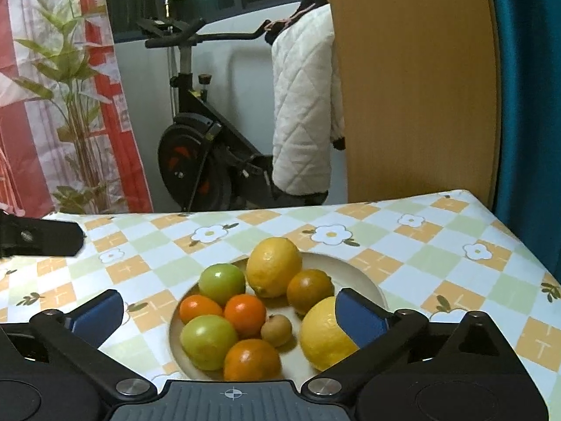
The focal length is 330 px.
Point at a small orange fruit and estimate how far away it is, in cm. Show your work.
Pixel: (245, 310)
Edge pixels: (232, 296), (260, 330)
Size in pixels = sqrt((260 - 232)**2 + (330 - 296)**2) = 44 px
Real size ~ 3.9 cm
Depth = focal length * real size / size in pixels = 330 * 3.9 / 44 = 29.2 cm
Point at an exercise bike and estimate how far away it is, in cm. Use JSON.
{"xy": [211, 168], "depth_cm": 133.3}
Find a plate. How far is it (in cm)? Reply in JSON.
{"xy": [345, 275], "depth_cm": 31.0}
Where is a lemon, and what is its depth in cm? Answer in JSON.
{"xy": [323, 340], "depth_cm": 21.0}
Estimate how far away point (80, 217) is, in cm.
64.4
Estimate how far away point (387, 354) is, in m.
0.07
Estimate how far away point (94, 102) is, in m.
1.05
